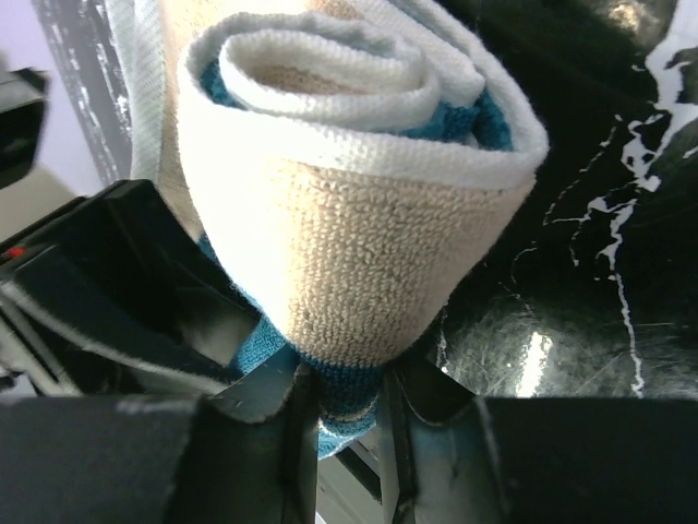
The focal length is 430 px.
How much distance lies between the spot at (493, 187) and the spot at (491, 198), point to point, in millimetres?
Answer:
2
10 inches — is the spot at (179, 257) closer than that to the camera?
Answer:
yes
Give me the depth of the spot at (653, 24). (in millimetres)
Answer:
76
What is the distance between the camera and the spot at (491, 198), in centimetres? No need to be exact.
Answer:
7
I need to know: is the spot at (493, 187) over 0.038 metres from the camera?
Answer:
yes
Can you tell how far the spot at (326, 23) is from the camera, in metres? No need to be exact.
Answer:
0.08
